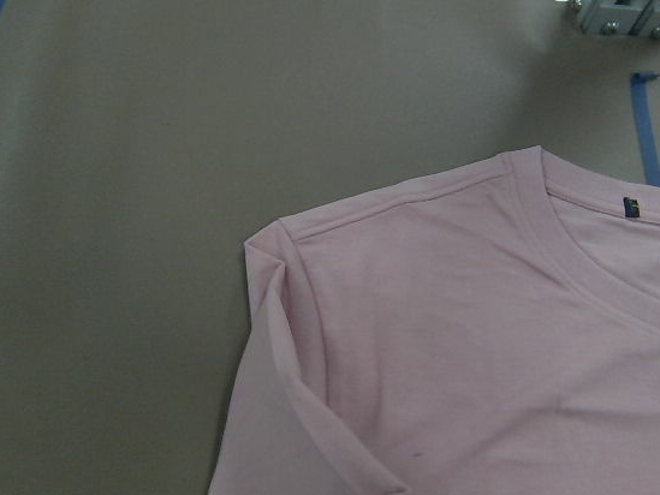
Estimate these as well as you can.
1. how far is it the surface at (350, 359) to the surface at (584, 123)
Close to 20.1 cm.
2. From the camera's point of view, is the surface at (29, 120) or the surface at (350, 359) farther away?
The surface at (29, 120) lies farther out.
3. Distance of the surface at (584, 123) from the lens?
The depth is 33.0 cm.
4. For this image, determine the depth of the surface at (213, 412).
Maybe 25.5 cm.
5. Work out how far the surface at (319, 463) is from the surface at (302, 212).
14.1 cm or so.
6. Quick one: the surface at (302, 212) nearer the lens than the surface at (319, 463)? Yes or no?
No.
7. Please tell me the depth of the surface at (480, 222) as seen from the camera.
The camera is 30.0 cm from the surface at (480, 222).
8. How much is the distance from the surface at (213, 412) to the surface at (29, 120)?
Estimated: 19.6 cm.
